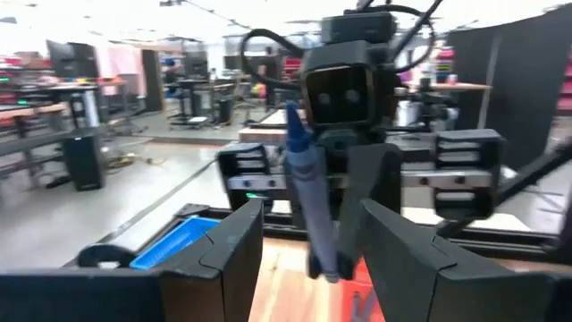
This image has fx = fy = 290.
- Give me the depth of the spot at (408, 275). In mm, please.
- 71 mm
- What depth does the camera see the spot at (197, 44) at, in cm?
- 509.7 cm
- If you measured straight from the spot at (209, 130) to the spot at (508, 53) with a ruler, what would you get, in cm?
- 447.5 cm
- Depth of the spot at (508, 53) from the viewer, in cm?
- 332.9 cm
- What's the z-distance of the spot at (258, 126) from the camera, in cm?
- 175.1 cm
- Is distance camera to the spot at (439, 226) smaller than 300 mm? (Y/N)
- N
